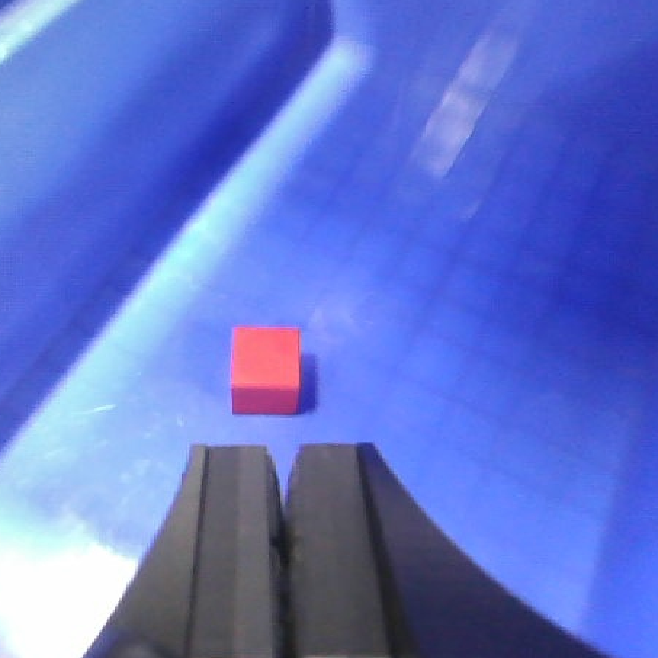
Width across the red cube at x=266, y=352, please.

approximately 35 mm

